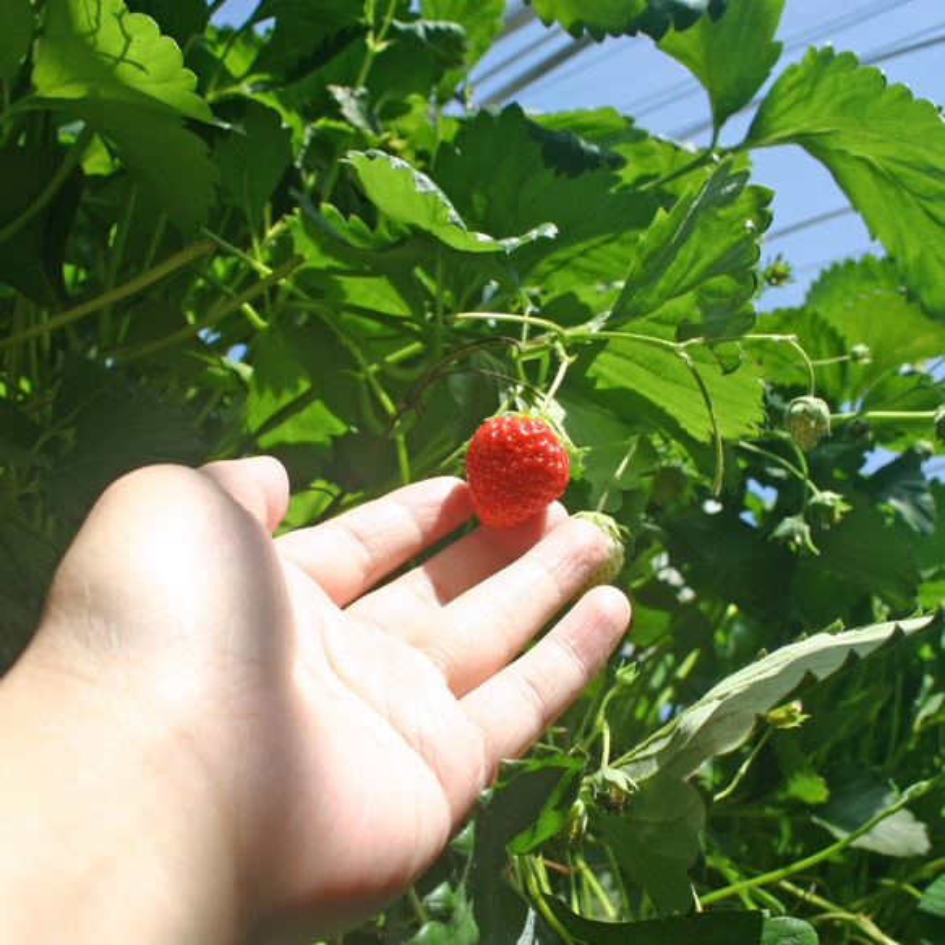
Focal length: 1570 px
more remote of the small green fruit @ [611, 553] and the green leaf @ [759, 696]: small green fruit
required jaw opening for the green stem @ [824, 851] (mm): 3
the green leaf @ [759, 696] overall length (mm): 90
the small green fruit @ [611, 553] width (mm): 19
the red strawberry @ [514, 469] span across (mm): 29
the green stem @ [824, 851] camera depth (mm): 479
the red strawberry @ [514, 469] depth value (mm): 431
